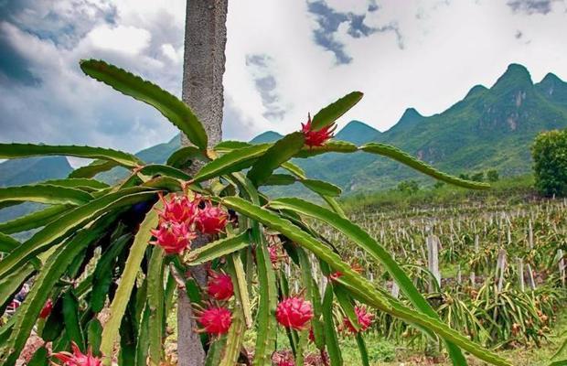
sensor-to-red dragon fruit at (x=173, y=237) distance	1.73 metres
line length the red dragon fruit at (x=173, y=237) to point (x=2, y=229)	0.41 metres
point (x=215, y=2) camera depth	1.80 metres
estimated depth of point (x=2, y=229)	1.77 metres
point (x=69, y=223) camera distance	1.75 metres
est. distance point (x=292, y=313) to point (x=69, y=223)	0.55 metres
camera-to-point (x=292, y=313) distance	1.74 metres
